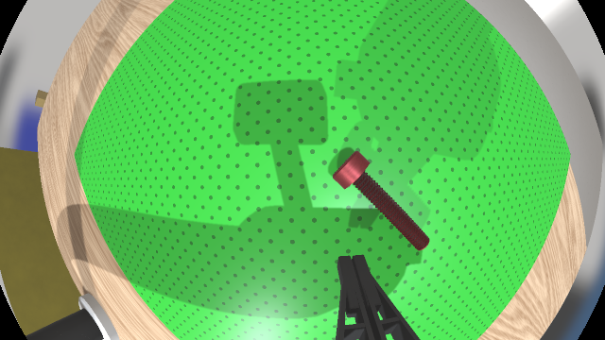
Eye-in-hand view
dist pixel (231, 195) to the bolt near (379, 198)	3.3 in
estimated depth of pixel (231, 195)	4.5 in
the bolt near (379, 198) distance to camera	3.7 in
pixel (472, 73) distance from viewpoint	4.1 in
